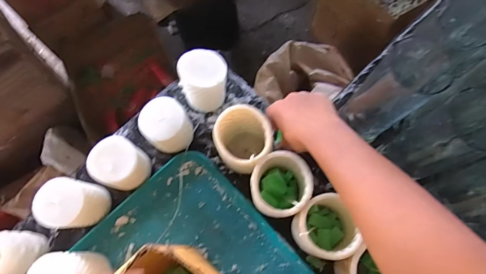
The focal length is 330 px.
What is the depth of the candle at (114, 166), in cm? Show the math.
Edges: (85, 163), (151, 163)
Real size ~ 10.3 cm
Size in the image = 151 - 85 = 66 px
Distance = focal length * real size / size in the image = 330 * 10.3 / 66 = 51.5 cm
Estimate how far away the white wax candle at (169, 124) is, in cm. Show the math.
Edges: (166, 96), (166, 153)
Real size ~ 9.4 cm
Size in the image = 153 - 96 = 57 px
Distance = focal length * real size / size in the image = 330 * 9.4 / 57 = 54.4 cm
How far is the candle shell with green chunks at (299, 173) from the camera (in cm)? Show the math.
Edges: (280, 150), (280, 218)
Real size ~ 10.3 cm
Size in the image = 218 - 150 = 68 px
Distance = focal length * real size / size in the image = 330 * 10.3 / 68 = 50.0 cm
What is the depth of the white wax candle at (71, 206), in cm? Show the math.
Edges: (31, 203), (112, 202)
Real size ~ 12.4 cm
Size in the image = sqrt((112 - 31)**2 + (203 - 202)**2) = 81 px
Distance = focal length * real size / size in the image = 330 * 12.4 / 81 = 50.5 cm
